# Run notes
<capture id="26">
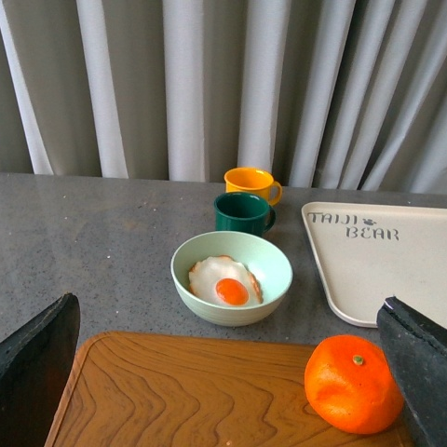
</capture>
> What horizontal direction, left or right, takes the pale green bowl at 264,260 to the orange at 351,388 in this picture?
Right
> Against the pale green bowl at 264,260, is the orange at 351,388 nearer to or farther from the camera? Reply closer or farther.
Closer
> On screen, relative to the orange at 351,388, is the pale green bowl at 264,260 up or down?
Up
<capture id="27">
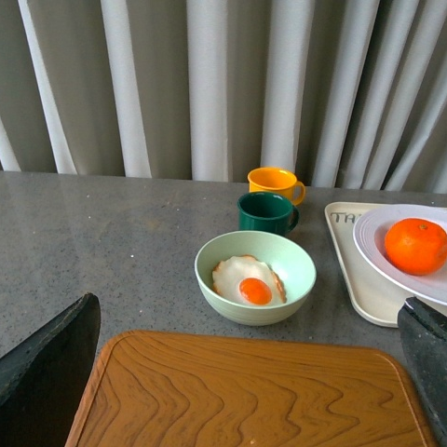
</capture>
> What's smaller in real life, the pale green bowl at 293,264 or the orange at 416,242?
The orange
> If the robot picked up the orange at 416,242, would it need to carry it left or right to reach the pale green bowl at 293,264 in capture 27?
Left
